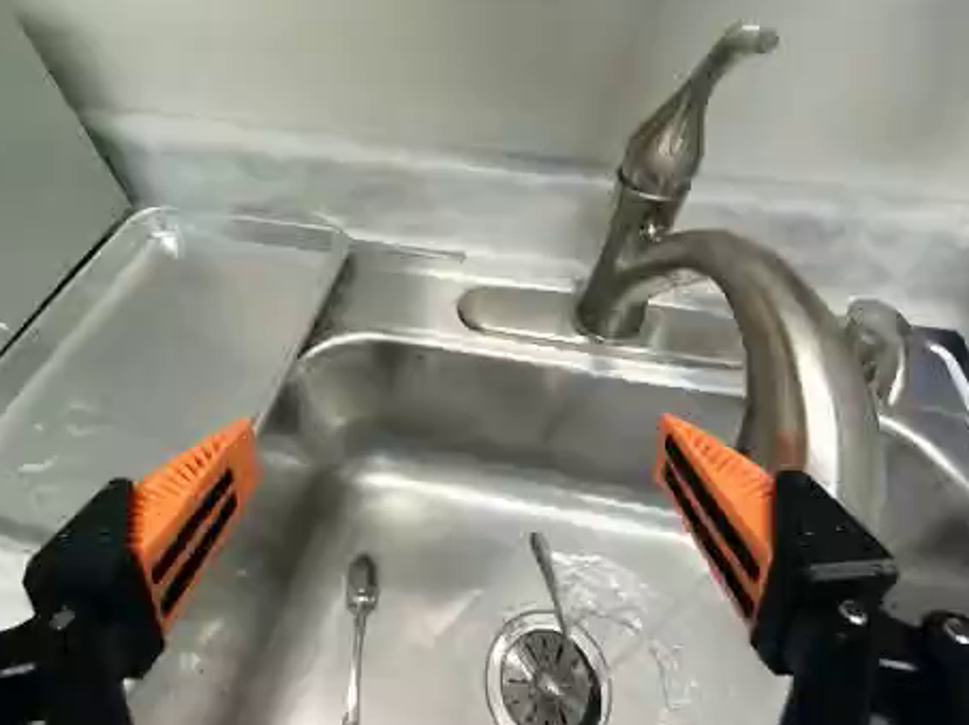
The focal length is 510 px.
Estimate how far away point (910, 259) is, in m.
0.434
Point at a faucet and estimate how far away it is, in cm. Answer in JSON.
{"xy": [811, 409], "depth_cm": 18.8}
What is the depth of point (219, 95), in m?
0.470
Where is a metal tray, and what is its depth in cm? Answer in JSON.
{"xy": [170, 336], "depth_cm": 45.2}
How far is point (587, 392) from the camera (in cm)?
44.8
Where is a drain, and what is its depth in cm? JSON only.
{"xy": [546, 679], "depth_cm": 47.3}
